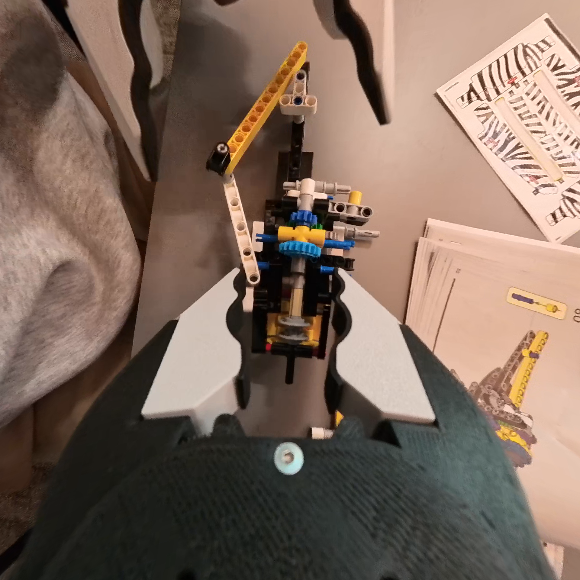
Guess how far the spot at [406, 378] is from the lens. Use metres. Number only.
0.071
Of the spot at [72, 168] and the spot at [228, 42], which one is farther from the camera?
spot at [228, 42]
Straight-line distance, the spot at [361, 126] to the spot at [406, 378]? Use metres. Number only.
0.189
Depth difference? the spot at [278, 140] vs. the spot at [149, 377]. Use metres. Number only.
0.115
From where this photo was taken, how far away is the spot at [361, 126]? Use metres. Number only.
0.184
